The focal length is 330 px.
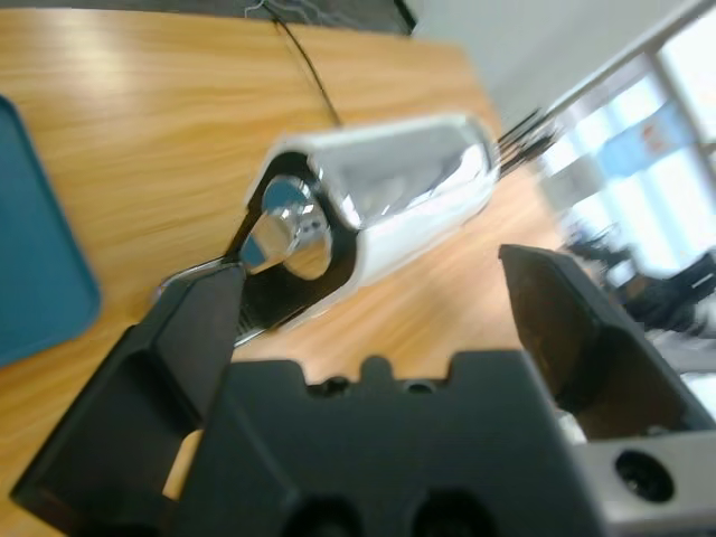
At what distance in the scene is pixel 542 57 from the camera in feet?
6.39

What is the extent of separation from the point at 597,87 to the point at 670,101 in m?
0.39

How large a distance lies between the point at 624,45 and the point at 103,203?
246.8 cm

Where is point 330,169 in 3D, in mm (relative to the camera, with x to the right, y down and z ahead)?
(-19, -66, 181)

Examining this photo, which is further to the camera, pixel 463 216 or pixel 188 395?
pixel 463 216

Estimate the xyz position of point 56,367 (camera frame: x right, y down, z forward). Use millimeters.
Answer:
(-235, 59, 248)

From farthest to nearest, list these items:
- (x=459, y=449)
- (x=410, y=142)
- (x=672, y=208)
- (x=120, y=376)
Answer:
(x=672, y=208), (x=410, y=142), (x=120, y=376), (x=459, y=449)

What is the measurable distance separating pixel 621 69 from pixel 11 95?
2.65m

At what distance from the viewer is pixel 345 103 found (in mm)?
544

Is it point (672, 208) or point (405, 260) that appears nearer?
point (405, 260)

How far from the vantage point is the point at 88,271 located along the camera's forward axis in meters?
0.27

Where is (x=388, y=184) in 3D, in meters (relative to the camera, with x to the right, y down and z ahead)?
(0.014, -0.062, 0.195)

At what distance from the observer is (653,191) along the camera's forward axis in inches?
77.86

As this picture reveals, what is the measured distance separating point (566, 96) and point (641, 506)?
2.55m

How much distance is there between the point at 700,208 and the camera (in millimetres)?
1873

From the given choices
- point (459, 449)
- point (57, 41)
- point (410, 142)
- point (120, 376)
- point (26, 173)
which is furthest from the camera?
point (57, 41)

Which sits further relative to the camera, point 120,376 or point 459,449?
point 120,376

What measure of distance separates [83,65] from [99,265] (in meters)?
0.22

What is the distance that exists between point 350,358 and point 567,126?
2471 millimetres

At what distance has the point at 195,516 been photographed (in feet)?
0.13

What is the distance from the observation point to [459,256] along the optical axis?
1.989 feet

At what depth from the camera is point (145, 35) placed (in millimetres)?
374

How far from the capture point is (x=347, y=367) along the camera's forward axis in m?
0.40
